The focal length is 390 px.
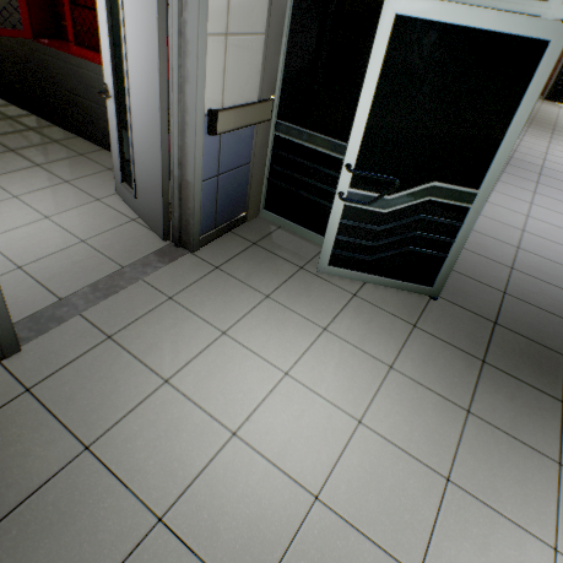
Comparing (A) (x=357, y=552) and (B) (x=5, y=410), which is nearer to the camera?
(A) (x=357, y=552)

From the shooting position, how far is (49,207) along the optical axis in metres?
3.46

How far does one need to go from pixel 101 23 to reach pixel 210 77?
114cm

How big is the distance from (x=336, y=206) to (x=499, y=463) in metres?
1.85

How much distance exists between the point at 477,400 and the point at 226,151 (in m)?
2.48

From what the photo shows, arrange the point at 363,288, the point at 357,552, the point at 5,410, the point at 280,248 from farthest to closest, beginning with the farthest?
the point at 280,248 → the point at 363,288 → the point at 5,410 → the point at 357,552

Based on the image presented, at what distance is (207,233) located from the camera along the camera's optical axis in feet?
10.9

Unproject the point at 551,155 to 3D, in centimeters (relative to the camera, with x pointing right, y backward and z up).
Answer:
(505, -728, 238)

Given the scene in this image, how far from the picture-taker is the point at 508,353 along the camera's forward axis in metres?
2.89

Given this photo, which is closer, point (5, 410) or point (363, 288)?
point (5, 410)

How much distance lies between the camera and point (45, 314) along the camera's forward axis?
2505 millimetres

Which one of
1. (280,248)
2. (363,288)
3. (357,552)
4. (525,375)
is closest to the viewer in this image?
(357,552)

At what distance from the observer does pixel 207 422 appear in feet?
6.97

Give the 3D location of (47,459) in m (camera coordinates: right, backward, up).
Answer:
(-1.09, -1.86, -0.82)

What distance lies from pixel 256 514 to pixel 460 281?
2.62 metres

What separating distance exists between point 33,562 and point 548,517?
2.31 m

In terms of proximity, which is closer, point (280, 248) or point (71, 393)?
point (71, 393)

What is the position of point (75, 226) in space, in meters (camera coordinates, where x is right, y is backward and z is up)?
(-1.76, -3.30, 0.48)

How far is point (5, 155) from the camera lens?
162 inches

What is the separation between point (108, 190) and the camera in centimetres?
385

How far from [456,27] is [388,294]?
6.18 ft

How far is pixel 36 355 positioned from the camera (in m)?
2.28

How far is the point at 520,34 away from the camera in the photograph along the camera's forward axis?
82.8 inches
